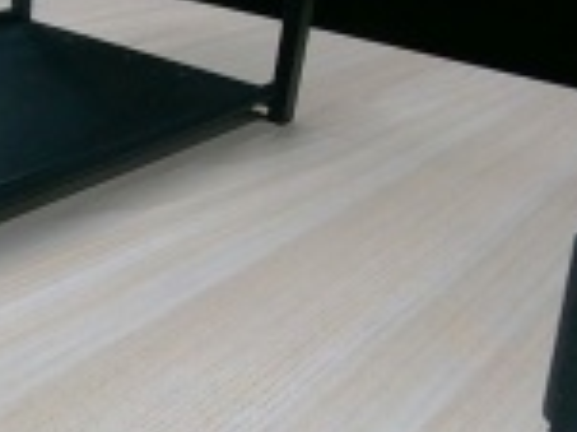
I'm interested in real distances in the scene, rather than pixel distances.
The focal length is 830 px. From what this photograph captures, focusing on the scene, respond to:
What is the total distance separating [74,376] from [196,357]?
0.037 meters

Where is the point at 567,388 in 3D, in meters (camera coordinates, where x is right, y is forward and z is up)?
(0.031, 0.105, -0.020)

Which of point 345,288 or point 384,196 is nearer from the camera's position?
point 345,288

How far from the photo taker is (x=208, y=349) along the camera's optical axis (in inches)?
9.73

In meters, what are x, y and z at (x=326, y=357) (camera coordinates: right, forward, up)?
(0.010, 0.255, -0.042)

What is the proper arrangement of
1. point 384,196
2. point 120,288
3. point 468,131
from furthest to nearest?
1. point 468,131
2. point 384,196
3. point 120,288

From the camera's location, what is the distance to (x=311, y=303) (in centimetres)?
28.3

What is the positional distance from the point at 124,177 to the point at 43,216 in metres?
0.053

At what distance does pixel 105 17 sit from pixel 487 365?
445 mm

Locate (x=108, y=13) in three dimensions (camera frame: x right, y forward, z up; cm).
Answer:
(-13.8, 62.7, 15.7)

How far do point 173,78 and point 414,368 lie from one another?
0.255 metres

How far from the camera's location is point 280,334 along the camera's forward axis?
0.262 meters

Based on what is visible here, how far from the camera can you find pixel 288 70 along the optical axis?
439 mm

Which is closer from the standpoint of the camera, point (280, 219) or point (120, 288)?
point (120, 288)

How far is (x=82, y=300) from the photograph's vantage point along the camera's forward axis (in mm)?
258

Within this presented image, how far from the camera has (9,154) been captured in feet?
1.094

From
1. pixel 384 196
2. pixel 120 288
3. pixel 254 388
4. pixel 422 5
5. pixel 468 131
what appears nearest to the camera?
pixel 254 388

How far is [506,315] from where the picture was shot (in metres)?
0.300

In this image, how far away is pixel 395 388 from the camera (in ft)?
0.816

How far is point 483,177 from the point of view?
1.366 feet

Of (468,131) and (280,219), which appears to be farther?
(468,131)

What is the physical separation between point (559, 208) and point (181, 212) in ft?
0.556

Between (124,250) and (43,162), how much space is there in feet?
0.217
